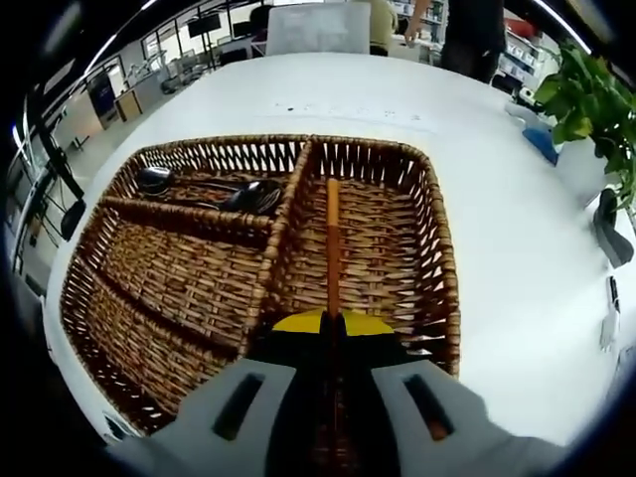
- does the spot at pixel (418, 195) sit closer to the lens than the spot at pixel (340, 110) does
Write 1 for yes and 0 for no.
= 1
- camera to the spot at pixel (291, 96) distance pls
Give it in inches. Digits only.
= 13.6
- How much distance separates the camera from the spot at pixel (326, 174), in inches? Digits only.
= 7.5
- The spot at pixel (155, 210) further away than the spot at pixel (248, 150)? Write 1 for yes and 0 for no.
= 0
- distance from camera to the spot at pixel (469, 256), in inches? Digits only.
= 6.1
- Can you estimate how far the spot at pixel (418, 195) is from the spot at pixel (340, 110), in inches? Digits only.
= 8.5
